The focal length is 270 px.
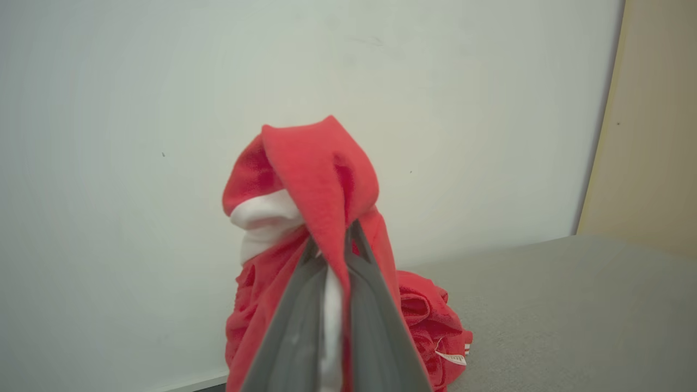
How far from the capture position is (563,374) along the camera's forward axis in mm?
291

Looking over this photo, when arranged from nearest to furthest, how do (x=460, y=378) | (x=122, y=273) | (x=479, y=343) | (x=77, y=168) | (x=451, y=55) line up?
(x=460, y=378) < (x=479, y=343) < (x=77, y=168) < (x=122, y=273) < (x=451, y=55)

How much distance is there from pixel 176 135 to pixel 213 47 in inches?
6.51

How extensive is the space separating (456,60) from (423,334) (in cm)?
61.4

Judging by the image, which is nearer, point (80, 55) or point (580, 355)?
point (580, 355)

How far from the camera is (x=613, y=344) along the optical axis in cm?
32.7

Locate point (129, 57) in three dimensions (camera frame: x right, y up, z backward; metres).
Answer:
(-0.356, 0.258, -0.416)

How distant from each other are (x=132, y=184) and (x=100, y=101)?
0.141 metres

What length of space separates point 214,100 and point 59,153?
0.263m

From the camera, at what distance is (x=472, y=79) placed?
2.099 feet

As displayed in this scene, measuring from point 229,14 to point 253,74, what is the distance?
0.097m

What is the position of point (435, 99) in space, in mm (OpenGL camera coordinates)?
(201, 275, -623)

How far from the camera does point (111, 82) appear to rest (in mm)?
417

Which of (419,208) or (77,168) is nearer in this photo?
(77,168)

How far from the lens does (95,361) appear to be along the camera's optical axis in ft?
1.718

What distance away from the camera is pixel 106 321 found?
51.2 cm

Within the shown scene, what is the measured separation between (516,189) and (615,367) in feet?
1.935

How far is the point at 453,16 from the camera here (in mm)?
576

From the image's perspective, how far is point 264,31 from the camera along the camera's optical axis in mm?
471

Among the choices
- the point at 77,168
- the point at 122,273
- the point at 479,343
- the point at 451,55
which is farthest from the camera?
the point at 451,55

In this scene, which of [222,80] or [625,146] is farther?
[625,146]

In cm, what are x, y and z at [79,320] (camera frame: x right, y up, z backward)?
(-52.2, -20.1, -49.3)

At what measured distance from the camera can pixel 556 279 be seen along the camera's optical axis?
48.4 cm
